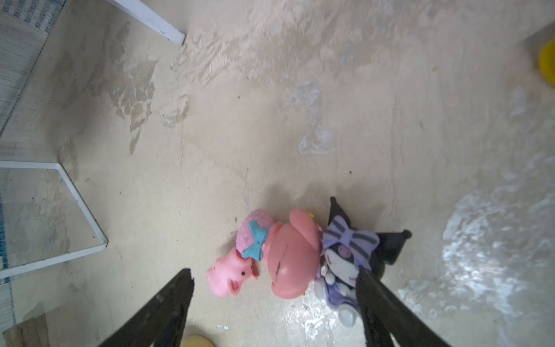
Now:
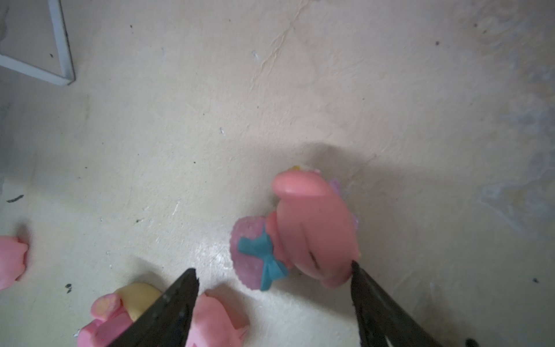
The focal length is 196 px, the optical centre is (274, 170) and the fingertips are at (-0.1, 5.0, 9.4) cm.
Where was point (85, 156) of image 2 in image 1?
[128, 281]
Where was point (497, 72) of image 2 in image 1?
[268, 90]
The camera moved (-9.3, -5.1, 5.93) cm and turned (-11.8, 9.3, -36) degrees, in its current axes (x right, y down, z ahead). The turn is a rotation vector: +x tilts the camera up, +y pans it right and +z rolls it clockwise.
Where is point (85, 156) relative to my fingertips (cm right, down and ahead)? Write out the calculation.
Match in image 1: (128, 281)
Lens distortion: small, but non-square pixels can throw off triangulation
Depth: about 17.1 cm
Right of the camera = (x - centre x) * depth / focal length = (85 - 274) * 17.1 / 196 = -16.5 cm
Down from the camera = (y - centre y) * depth / focal length = (156 - 170) * 17.1 / 196 = -1.2 cm
From the fingertips = (right, down, depth) - fingertips = (-16.5, -1.2, 17.1) - (-0.1, 5.0, 9.4) = (-16.4, -6.2, 7.7) cm
Between the fingers? no
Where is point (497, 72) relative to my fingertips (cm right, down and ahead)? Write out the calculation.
Match in image 1: (268, 90)
Lens distortion: small
With the camera's turn undone = (268, 90) rotated by (11.8, -9.3, 36) degrees = (303, 44)
Parallax in x = 303 - 497 = -194 px
Pixels from centre = 303 - 274 = 29 px
Depth = (focal length * move right - pixels from centre * move ahead) / parallax = (196 * (-9.3) - 29 * 5.93) / (-194) = (-1822.8 - 171.97) / (-194) = -1994.77 / (-194) = 10.3 cm
Right of the camera: about 11.8 cm
Down from the camera: about -4.8 cm
From the fingertips = (right, down, depth) - fingertips = (11.8, -4.8, 10.3) - (-0.1, 5.0, 9.4) = (11.9, -9.8, 0.9) cm
Between the fingers? no
